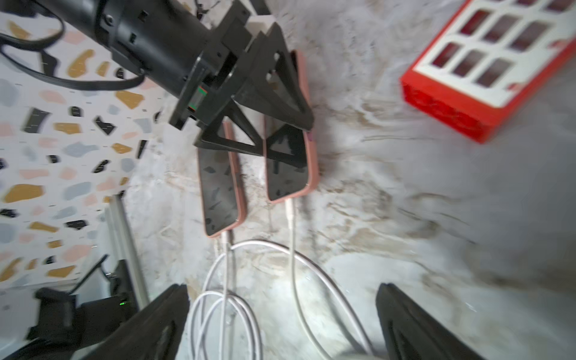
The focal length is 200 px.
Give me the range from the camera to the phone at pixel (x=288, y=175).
20.7 cm
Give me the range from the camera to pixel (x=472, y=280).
12.9 cm
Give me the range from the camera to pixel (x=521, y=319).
11.6 cm
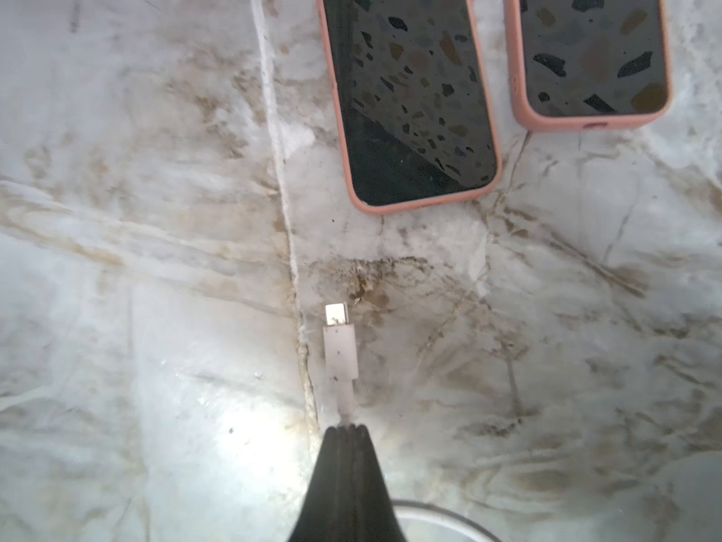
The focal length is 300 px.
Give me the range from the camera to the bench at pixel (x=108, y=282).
14.3 cm
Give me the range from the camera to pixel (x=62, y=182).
14.6 cm
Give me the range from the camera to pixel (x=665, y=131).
16.3 cm
